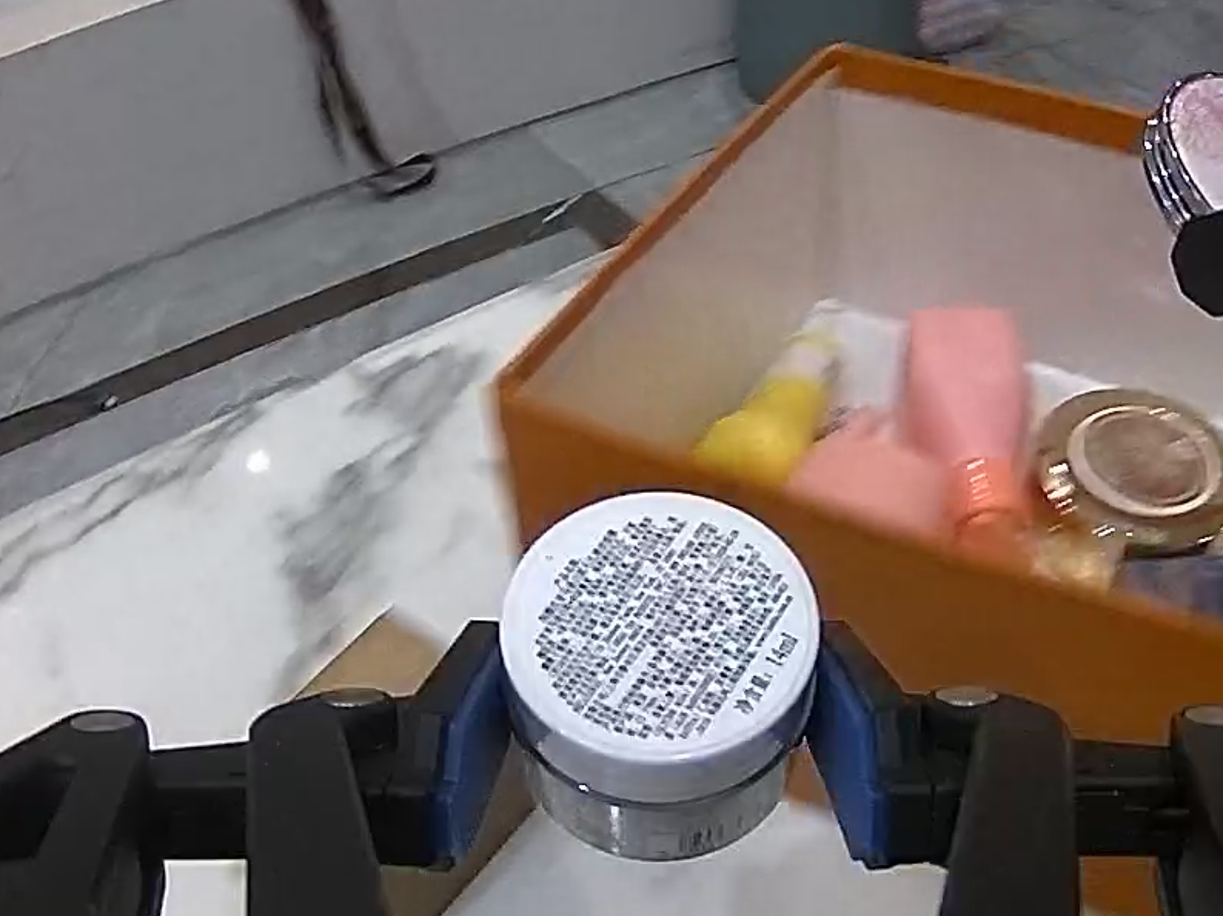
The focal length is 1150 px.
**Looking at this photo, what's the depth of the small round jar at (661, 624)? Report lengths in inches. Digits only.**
5.0

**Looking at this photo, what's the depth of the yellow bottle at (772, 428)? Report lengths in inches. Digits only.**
14.0

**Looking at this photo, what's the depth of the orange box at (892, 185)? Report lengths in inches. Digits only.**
16.4

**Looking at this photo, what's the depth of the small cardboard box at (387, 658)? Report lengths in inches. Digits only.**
10.5

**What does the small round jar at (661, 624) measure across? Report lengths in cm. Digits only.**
3.4

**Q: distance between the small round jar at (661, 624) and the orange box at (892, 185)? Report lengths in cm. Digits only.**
31.6

